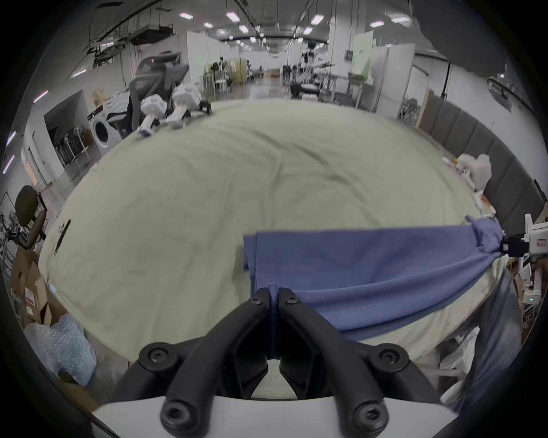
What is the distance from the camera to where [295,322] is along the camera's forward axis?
0.070 meters

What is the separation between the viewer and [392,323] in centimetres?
11.8

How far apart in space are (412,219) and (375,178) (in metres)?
0.116

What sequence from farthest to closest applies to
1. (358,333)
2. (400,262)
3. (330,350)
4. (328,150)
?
1. (328,150)
2. (400,262)
3. (358,333)
4. (330,350)

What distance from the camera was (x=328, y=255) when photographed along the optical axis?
0.523 ft

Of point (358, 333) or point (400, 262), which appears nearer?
point (358, 333)

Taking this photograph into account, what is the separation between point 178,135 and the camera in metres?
0.433

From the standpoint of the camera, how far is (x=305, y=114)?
55.9cm

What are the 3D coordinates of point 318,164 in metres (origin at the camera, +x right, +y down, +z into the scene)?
(0.090, -0.110, 0.305)

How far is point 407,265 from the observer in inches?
6.00

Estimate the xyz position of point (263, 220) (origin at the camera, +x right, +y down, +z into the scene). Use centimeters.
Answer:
(-1.4, 0.2, 21.0)

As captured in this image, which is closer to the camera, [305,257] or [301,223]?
[305,257]

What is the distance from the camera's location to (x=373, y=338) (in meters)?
0.116

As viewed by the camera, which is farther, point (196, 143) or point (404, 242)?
point (196, 143)

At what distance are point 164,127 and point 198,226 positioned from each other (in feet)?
2.115

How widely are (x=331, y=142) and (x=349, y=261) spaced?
345 mm

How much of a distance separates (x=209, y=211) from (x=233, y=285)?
0.111m

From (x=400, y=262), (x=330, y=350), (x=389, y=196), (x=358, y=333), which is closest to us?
(x=330, y=350)

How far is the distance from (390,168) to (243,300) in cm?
42.8

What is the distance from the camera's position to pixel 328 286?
0.469 feet

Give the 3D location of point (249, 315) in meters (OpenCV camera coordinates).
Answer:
(-0.013, 0.050, 0.075)

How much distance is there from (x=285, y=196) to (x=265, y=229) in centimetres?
6.9

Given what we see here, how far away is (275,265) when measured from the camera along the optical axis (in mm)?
150
